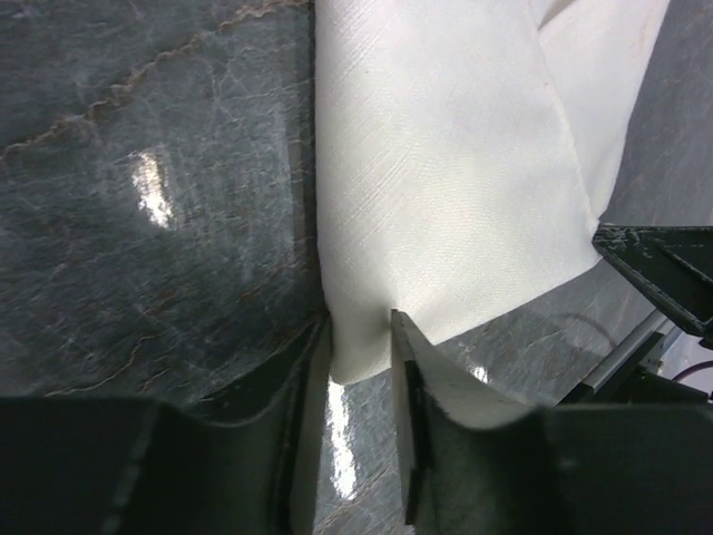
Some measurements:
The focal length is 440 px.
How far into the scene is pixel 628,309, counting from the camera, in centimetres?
40
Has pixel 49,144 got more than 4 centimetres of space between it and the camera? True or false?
true
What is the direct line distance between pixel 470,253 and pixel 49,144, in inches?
6
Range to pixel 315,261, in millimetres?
145
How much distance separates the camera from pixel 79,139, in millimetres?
94
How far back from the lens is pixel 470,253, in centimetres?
20
